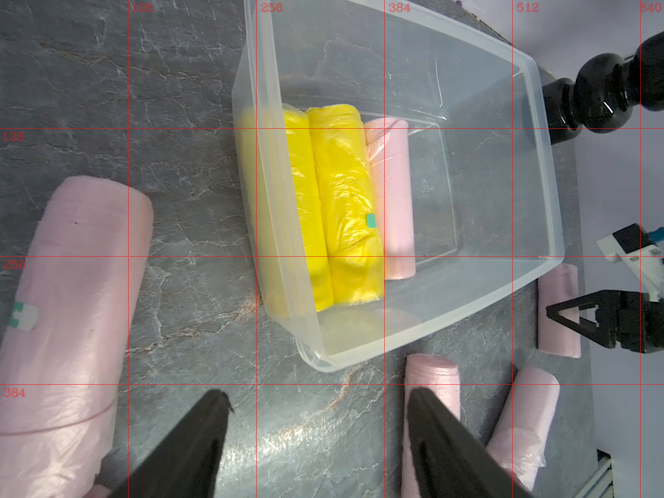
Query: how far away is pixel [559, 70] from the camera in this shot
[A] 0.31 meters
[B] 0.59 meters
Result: [B] 0.59 meters
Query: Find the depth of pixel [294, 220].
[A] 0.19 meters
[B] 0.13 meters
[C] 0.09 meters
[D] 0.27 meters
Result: [B] 0.13 meters
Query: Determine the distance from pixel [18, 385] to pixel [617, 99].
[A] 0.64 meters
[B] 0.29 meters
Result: [A] 0.64 meters
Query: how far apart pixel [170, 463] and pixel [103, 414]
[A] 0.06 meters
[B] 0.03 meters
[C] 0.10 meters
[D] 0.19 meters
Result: [C] 0.10 meters
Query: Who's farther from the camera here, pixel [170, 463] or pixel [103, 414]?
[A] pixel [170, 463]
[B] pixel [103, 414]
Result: [B] pixel [103, 414]
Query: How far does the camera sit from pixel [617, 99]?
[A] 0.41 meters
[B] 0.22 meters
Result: [A] 0.41 meters
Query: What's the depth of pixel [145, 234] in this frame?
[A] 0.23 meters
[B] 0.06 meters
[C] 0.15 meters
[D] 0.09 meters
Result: [C] 0.15 meters
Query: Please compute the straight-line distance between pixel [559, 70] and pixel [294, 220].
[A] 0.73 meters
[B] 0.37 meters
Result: [A] 0.73 meters
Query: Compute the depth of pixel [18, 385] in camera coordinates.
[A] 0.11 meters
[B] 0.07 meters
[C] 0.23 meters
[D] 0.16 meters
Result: [A] 0.11 meters
